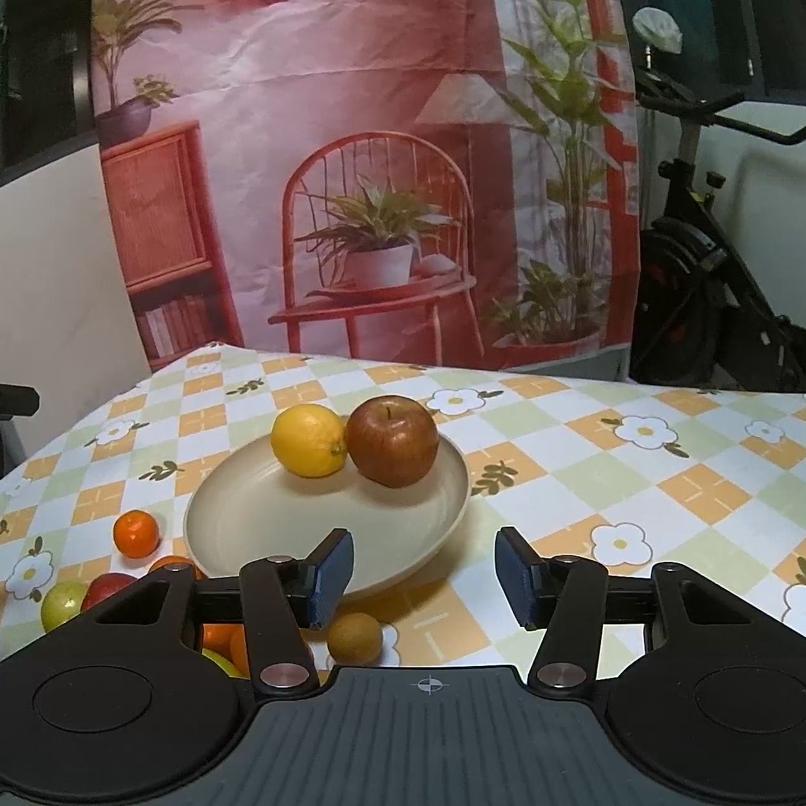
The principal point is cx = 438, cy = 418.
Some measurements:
> Taking the camera as the origin, where is the brown kiwi? Express it as x, y, z in centimetres along x right, y down, z forward.
[-3.2, 10.1, 20.7]
> What is the position of the red apple expressed in the camera frame? Axes: x right, y down, z forward. Answer in centimetres.
[-2.0, 0.9, 30.8]
> how far is the yellow lemon from the camera along each axis (x right, y down, z forward)? give three numbers in centimetres.
[-8.2, 1.0, 32.7]
